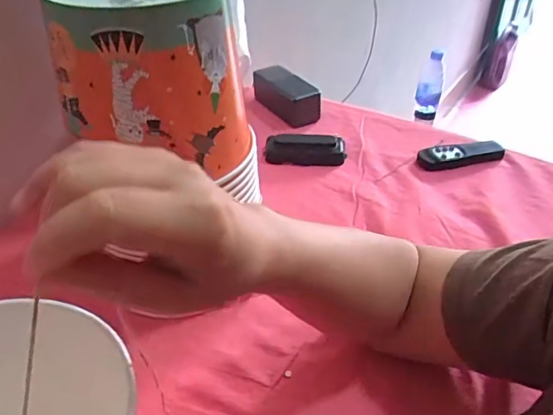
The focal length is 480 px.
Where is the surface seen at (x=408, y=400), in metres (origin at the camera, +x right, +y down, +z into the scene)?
(0.102, 0.150, 0.375)

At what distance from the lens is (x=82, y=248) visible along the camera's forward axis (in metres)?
0.173

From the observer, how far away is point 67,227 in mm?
169

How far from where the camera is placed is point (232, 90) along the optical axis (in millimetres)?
371

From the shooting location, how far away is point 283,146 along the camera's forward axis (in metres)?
0.654

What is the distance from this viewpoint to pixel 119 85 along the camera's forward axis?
323mm

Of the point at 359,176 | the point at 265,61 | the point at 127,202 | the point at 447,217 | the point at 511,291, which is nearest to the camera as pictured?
the point at 127,202

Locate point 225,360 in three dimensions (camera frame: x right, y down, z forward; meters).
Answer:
(-0.043, 0.130, 0.409)

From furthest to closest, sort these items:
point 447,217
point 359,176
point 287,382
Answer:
point 359,176
point 447,217
point 287,382

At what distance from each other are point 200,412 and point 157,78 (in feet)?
0.833

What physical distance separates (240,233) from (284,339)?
242 millimetres

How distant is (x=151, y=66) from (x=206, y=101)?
0.152 ft

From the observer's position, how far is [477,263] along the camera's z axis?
345 millimetres

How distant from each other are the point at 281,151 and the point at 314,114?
0.422ft

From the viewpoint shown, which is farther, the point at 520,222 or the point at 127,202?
the point at 520,222

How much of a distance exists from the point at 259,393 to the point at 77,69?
28.0 cm

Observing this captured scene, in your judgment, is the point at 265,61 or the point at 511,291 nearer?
the point at 511,291

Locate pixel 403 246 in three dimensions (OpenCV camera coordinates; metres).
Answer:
(0.102, 0.031, 0.386)

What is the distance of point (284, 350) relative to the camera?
0.420 meters

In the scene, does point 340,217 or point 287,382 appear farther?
point 340,217

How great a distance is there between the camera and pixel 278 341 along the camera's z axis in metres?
0.425

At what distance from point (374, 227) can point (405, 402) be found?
0.217 meters

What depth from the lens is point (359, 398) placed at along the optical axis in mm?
375
